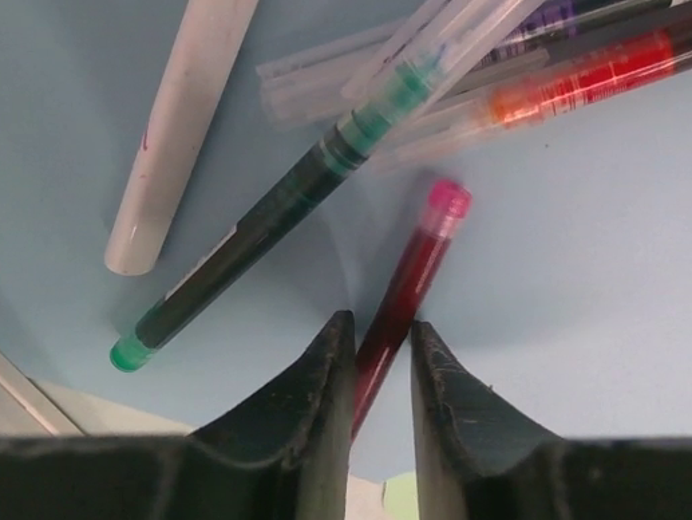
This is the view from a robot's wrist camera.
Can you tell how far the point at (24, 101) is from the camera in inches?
5.6 in

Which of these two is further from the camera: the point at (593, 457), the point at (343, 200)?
the point at (343, 200)

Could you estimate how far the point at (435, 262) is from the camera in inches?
5.3 in

